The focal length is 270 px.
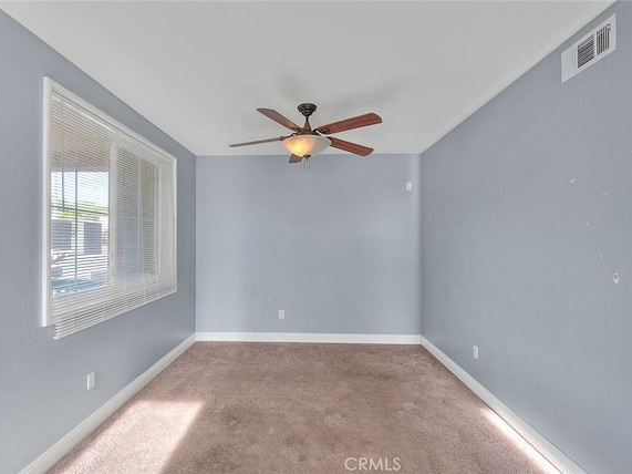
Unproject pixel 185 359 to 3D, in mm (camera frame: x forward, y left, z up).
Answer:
(3114, 1465, -1391)

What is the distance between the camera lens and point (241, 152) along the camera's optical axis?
354 cm

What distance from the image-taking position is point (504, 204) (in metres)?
1.97

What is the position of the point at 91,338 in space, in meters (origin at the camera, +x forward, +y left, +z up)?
(1.99, 1.58, -0.72)

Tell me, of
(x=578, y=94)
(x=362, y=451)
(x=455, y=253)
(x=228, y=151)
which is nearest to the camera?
(x=578, y=94)

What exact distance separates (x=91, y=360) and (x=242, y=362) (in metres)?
1.39

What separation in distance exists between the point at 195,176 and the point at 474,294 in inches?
141

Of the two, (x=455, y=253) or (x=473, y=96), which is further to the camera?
(x=455, y=253)

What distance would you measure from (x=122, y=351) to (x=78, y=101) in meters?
1.89

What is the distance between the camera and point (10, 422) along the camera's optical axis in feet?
4.86

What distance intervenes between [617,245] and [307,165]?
2.98 meters

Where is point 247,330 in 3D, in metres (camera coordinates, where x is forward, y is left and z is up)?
(3.64, 0.90, -1.26)

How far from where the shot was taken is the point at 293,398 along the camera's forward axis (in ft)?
7.61

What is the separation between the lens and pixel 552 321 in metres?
1.54

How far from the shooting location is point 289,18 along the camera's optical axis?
1411 millimetres

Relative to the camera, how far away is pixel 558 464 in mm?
1488

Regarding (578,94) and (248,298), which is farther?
(248,298)

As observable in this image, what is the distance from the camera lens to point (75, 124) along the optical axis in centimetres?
187

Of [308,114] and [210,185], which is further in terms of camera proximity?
[210,185]

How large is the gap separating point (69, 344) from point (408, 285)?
3.30 m

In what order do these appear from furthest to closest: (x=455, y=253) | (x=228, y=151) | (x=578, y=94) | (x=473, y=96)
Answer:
(x=228, y=151), (x=455, y=253), (x=473, y=96), (x=578, y=94)

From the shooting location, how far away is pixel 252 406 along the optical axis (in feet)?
7.22

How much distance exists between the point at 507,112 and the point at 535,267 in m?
1.17
